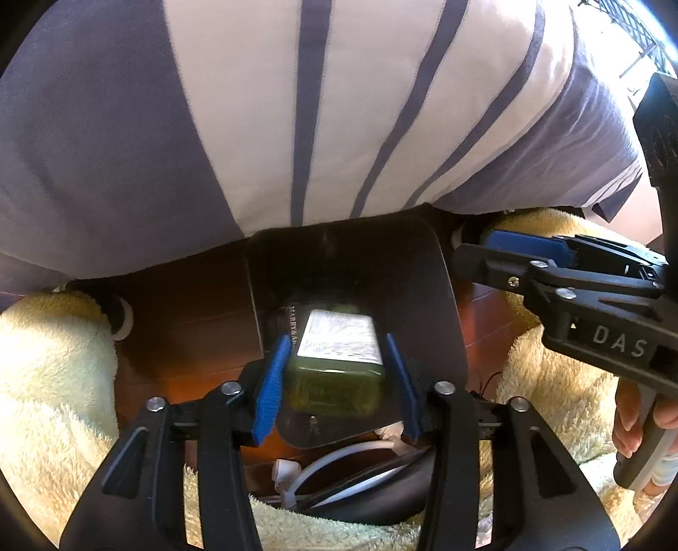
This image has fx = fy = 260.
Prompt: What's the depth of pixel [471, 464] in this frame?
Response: 0.044 m

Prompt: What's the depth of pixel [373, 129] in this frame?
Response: 0.120 m

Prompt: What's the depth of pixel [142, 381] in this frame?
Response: 0.330 m

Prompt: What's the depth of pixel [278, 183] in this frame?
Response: 0.149 m

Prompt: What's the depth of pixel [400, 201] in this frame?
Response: 0.223 m

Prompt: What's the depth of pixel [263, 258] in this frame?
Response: 0.222 m

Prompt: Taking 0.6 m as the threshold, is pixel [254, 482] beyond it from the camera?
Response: No

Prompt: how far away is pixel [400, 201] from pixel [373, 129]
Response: 0.110 m

